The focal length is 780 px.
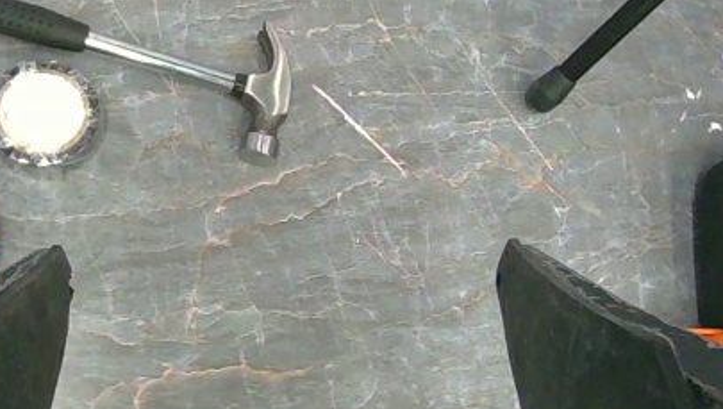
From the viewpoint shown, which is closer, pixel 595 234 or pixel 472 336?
pixel 472 336

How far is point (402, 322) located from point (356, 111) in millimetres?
114

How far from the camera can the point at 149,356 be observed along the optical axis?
1.160 feet

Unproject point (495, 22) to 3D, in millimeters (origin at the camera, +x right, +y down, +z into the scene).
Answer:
(78, -108, 462)

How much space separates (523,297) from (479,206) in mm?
291

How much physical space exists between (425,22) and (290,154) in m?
0.118

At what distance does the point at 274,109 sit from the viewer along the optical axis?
38.5cm

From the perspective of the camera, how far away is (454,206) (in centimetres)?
42.1

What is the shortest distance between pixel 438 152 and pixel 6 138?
0.726 feet

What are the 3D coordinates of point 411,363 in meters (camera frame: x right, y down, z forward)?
(0.024, 0.078, 0.391)

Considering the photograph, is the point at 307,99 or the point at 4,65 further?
the point at 307,99

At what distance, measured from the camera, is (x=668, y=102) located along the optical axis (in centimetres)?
48.5

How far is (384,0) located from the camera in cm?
44.3

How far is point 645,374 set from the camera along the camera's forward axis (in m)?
0.093

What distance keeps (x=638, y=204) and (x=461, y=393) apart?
0.157 metres

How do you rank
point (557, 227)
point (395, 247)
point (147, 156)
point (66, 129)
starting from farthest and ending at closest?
1. point (557, 227)
2. point (395, 247)
3. point (147, 156)
4. point (66, 129)

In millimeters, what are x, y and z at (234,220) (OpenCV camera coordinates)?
(-64, 8, 382)

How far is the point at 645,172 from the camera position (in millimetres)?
465

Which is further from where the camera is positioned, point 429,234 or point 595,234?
point 595,234

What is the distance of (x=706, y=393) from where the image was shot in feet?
0.275

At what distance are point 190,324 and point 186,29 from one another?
15.5 cm

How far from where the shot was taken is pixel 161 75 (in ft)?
1.280

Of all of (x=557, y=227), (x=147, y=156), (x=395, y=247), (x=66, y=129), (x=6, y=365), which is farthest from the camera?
(x=557, y=227)
